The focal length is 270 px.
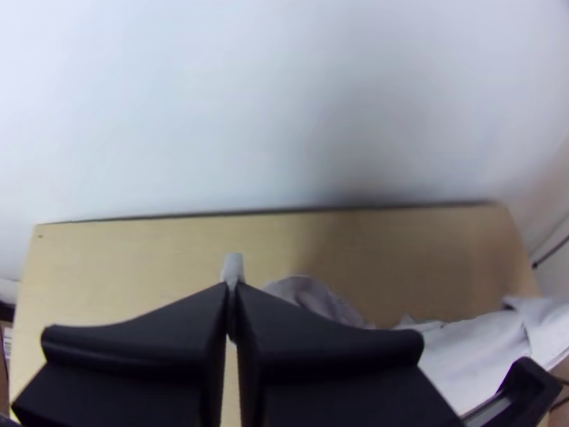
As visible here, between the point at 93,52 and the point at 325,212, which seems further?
the point at 325,212

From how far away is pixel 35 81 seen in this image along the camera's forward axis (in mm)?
176

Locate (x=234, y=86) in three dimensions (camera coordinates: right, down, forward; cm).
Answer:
(-5.0, -13.9, 27.3)

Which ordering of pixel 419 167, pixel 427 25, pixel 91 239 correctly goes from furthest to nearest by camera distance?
pixel 419 167 > pixel 91 239 > pixel 427 25

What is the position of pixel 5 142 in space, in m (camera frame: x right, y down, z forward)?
(-0.363, -0.101, 0.210)

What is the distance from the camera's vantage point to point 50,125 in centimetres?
22.7

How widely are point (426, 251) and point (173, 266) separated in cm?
46.4

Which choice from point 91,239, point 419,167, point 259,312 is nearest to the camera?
point 259,312

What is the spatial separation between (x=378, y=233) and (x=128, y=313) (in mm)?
440

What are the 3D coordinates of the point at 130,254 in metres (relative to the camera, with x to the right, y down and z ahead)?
(-0.238, 0.065, 0.377)

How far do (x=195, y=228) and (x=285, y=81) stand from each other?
0.270 metres

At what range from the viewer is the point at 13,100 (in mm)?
176

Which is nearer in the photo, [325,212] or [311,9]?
[311,9]

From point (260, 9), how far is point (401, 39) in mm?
169

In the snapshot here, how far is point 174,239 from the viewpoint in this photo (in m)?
0.408

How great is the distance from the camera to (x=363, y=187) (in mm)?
496

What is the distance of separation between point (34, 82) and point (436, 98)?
52.6cm

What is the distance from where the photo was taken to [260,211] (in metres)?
0.485

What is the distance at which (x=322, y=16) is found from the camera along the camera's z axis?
8.77 inches

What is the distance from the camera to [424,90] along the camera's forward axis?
32.6 cm

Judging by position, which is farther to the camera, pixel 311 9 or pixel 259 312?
pixel 311 9

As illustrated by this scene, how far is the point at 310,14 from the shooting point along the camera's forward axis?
0.718 ft

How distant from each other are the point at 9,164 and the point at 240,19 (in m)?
0.376
